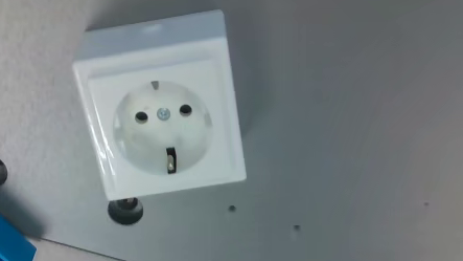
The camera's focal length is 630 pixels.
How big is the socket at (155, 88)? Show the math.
Actual size ≈ 7.3 cm
Endpoints: (145, 22), (171, 191)
Size in the image = √((171 − 145)² + (191 − 22)²) = 171 px
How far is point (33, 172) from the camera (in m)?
0.315
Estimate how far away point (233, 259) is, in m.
0.340
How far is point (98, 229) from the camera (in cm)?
33.1
